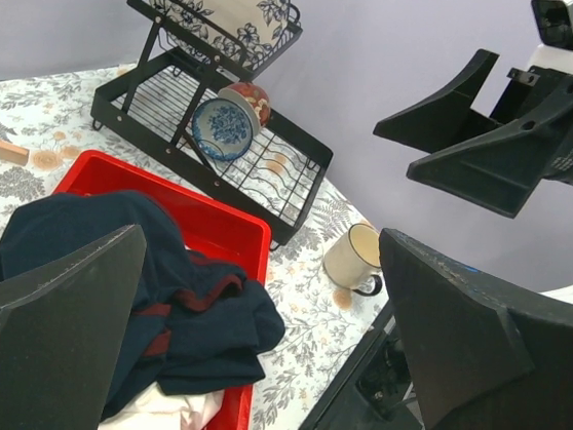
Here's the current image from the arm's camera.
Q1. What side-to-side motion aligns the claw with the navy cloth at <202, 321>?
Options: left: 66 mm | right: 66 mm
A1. left: 66 mm

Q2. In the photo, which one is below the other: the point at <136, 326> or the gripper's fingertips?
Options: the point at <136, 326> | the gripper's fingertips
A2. the point at <136, 326>

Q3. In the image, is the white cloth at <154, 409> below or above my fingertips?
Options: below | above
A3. below

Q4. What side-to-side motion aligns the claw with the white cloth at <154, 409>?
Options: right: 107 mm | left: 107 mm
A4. left: 107 mm

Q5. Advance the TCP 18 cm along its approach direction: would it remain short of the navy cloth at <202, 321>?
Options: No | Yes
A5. No

